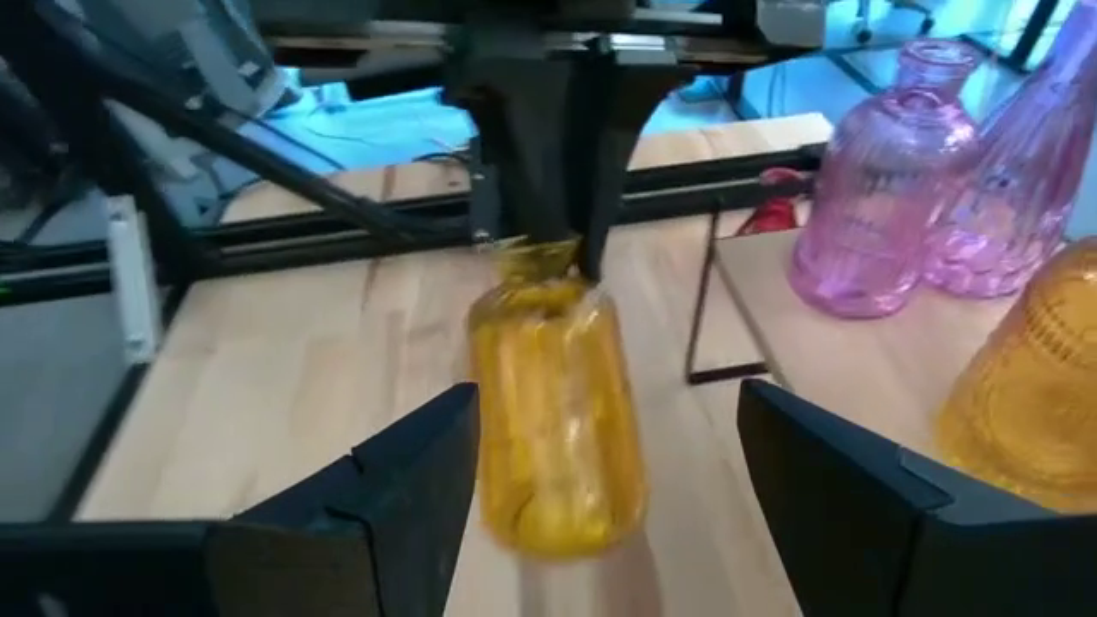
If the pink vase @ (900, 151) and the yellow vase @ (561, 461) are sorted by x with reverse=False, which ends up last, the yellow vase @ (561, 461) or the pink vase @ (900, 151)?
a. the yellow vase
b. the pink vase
b
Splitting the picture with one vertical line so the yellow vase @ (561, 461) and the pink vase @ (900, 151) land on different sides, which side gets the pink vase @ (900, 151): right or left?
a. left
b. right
b
